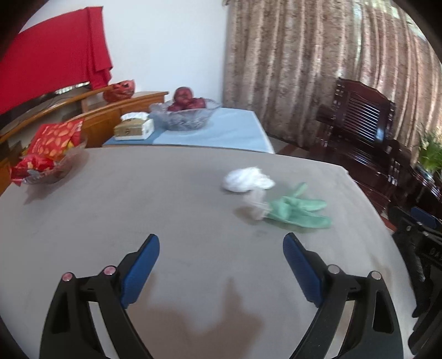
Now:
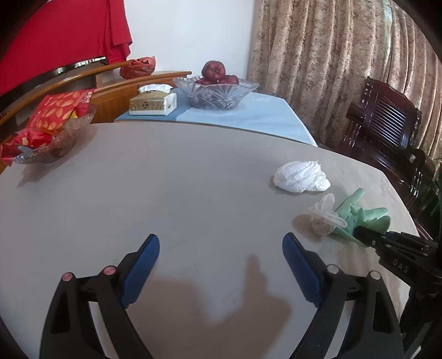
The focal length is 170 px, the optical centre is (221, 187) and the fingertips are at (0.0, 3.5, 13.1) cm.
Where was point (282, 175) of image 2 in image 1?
[227, 180]
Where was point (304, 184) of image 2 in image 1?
[245, 185]
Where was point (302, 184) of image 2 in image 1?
[244, 185]
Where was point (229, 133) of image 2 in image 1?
[194, 151]
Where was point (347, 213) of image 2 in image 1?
[280, 204]
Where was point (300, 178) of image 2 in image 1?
[240, 181]
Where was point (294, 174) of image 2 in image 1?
[235, 179]
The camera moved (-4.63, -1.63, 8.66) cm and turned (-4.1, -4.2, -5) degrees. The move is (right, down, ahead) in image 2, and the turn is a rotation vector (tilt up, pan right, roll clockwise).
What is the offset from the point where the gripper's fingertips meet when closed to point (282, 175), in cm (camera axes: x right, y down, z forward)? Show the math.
Match in image 1: (227, 180)
Lens distortion: too large to triangulate
Depth by eye ≈ 20.7 cm
Right of the camera ≈ 7.8 cm
Down from the camera ≈ -1.6 cm
Offset = (right, down, depth) − fingertips = (7.8, -1.6, 20.7) − (0.0, 3.5, 13.1) = (7.8, -5.1, 7.6) cm
Between the fingers? no
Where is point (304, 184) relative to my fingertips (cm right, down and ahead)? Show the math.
Match in image 1: (245, 185)
Lens distortion: too large to triangulate
Depth by eye ≈ 20.4 cm
Right of the camera ≈ 10.9 cm
Down from the camera ≈ -0.4 cm
Offset = (right, down, depth) − fingertips = (10.9, -0.4, 20.4) − (0.0, 3.5, 13.1) = (10.9, -3.9, 7.3) cm
Between the fingers? no
